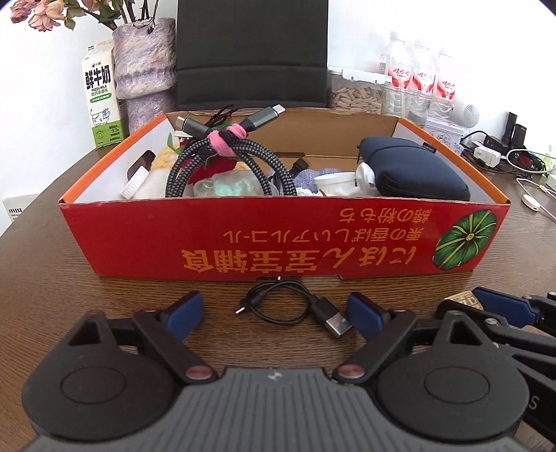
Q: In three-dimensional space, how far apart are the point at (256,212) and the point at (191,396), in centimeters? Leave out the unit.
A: 9.8
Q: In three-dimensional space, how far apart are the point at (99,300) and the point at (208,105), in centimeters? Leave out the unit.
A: 36.6
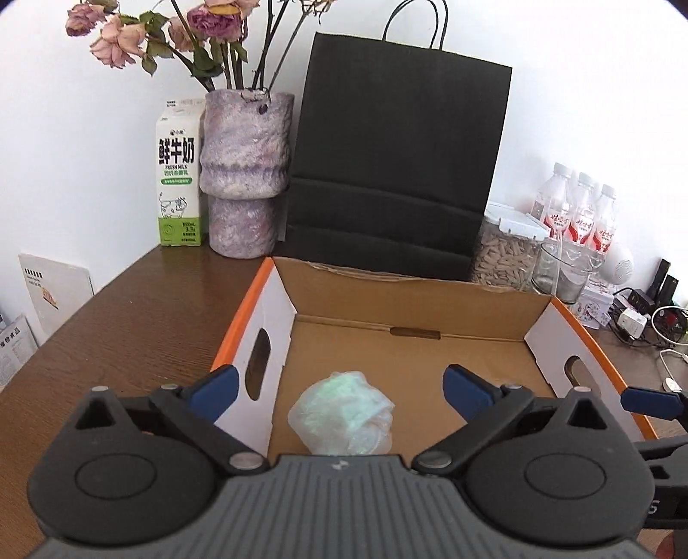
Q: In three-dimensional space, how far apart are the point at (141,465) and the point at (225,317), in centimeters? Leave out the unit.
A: 29.9
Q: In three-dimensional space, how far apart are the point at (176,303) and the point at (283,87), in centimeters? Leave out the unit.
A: 35.7
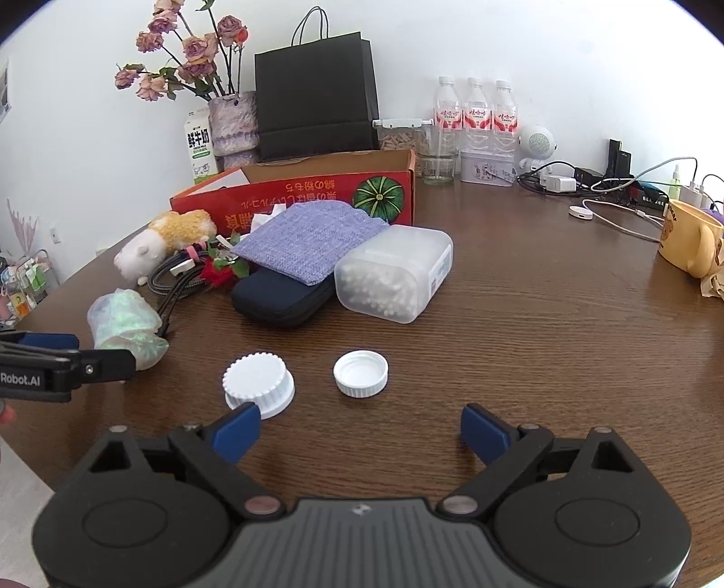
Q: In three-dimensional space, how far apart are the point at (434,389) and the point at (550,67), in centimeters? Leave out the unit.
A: 78.6
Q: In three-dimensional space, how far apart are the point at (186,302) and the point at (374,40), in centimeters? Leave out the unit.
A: 70.1
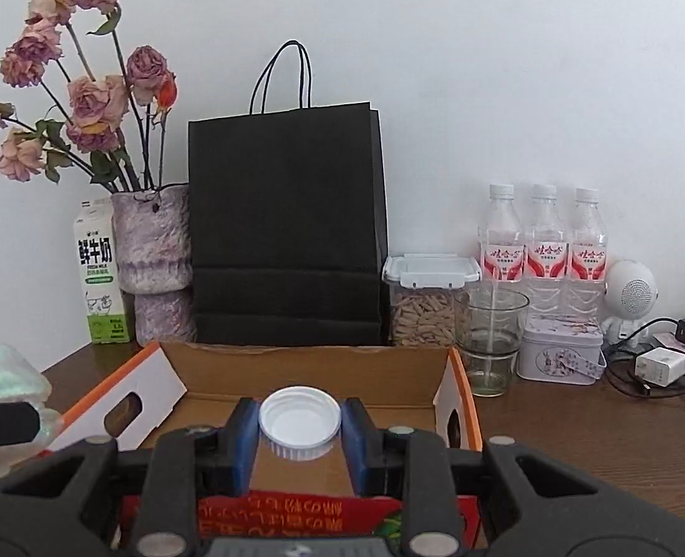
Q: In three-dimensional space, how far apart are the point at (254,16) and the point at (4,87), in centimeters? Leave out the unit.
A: 58.4
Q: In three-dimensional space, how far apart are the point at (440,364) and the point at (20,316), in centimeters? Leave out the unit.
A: 90.2
